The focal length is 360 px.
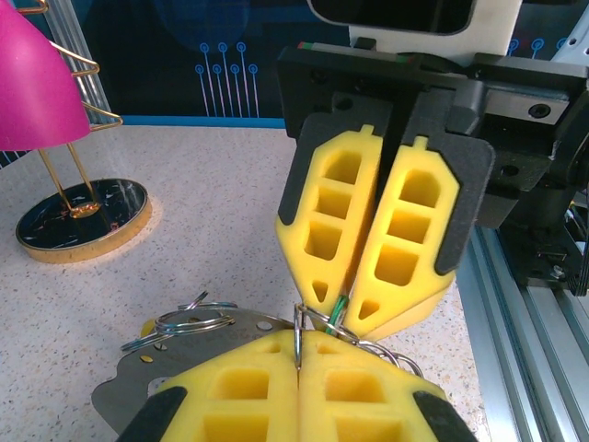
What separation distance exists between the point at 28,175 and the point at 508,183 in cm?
67.7

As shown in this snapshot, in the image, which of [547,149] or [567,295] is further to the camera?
[567,295]

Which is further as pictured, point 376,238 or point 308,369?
point 376,238

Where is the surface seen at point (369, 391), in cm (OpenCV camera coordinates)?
(1.5, 3.5, 7.2)

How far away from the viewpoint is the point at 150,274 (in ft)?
1.252

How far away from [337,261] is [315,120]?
4.6 centimetres

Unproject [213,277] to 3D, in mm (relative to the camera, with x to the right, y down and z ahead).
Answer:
(-85, 60, 374)

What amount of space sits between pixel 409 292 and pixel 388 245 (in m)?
0.014

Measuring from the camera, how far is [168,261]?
15.63 inches

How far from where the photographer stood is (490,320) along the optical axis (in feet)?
1.045

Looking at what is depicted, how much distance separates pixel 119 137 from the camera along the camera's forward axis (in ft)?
2.218

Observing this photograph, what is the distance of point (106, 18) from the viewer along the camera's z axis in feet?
2.210

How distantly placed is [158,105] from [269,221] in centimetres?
48.1

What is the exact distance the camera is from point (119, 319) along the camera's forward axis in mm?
337

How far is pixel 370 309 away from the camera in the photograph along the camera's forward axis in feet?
0.333

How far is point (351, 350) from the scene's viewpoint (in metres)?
0.080

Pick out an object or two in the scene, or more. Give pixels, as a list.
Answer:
- band [190,327]

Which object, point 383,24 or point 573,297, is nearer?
point 383,24
